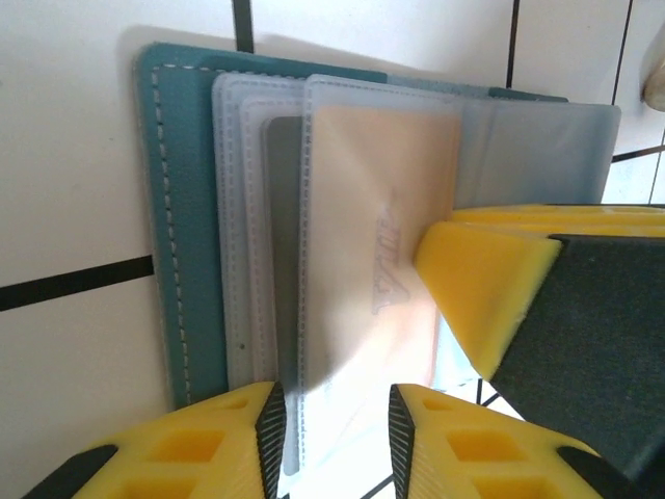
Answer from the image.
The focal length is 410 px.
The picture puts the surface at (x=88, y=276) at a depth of 7 cm.
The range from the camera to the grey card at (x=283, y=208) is 8 cm.
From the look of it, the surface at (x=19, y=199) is 6 cm from the camera.
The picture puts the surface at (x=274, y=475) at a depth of 9 cm.
